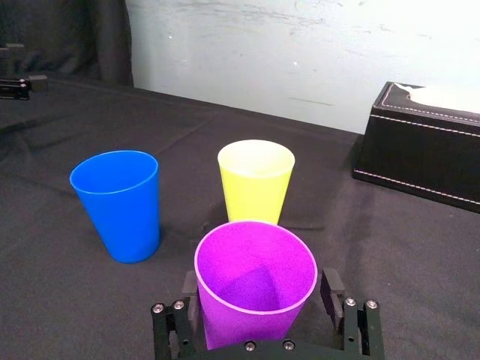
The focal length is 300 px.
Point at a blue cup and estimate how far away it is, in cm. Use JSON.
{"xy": [115, 183], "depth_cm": 26.1}
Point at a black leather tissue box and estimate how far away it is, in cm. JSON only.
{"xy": [421, 150], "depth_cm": 32.3}
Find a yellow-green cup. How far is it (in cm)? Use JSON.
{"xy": [256, 166], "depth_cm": 27.9}
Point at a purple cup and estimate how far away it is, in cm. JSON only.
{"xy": [257, 273], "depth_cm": 18.6}
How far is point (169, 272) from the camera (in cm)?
24.9
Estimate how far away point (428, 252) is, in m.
0.275
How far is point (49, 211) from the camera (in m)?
0.309
